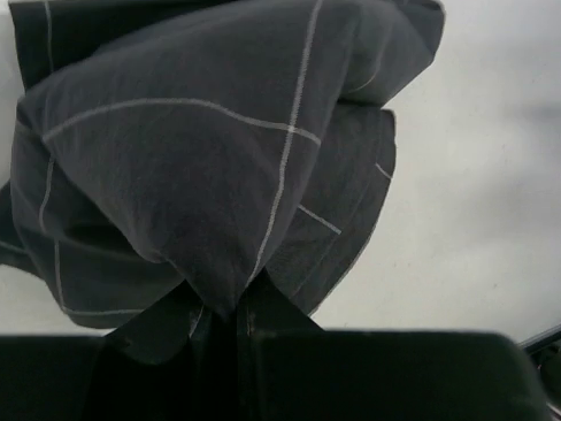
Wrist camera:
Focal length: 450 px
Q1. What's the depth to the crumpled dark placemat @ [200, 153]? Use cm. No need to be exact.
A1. About 10 cm.

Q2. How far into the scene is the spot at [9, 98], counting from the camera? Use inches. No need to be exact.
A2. About 7 in.

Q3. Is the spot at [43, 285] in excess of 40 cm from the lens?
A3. No.

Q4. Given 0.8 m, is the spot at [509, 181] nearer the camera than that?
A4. Yes.

